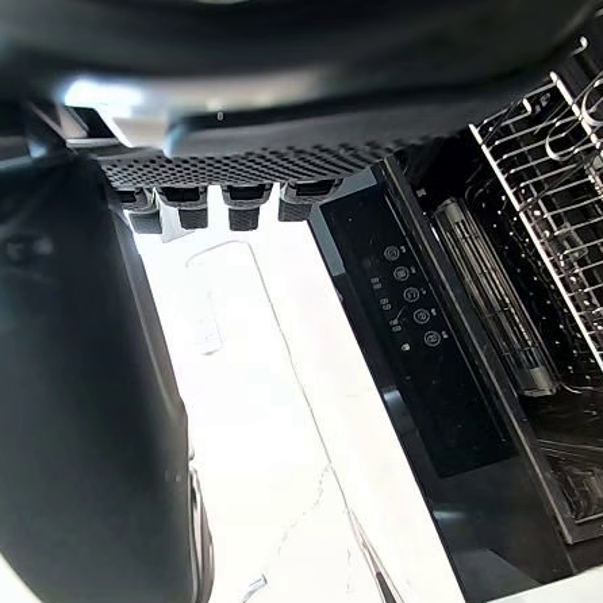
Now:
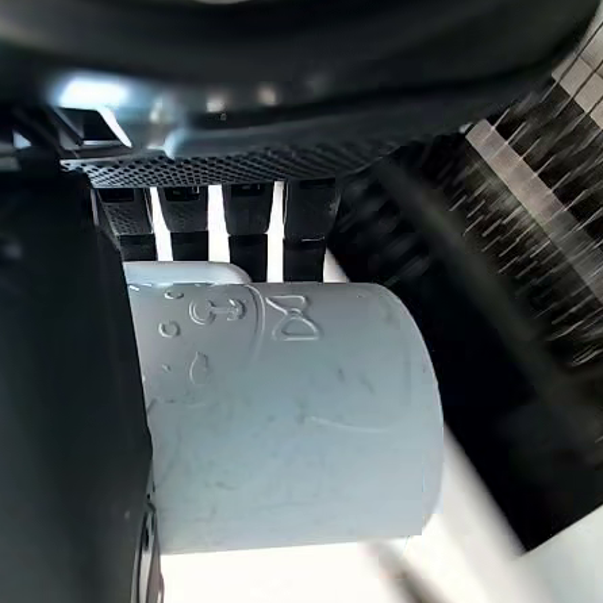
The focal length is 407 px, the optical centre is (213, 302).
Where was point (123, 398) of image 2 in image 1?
on the gripper
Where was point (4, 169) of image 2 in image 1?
on the gripper
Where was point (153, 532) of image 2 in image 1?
on the gripper
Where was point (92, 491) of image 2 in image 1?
on the gripper
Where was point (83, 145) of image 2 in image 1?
on the gripper
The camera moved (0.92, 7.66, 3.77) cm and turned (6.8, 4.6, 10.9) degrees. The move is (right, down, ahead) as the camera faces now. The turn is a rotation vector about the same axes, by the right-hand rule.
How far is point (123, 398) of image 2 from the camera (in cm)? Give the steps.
In image 1: it moves with the camera, so can't triangulate
Depth by eye ≈ 6.2 cm
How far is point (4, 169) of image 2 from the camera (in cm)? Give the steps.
In image 1: it moves with the camera, so can't triangulate
Depth by eye ≈ 4.7 cm
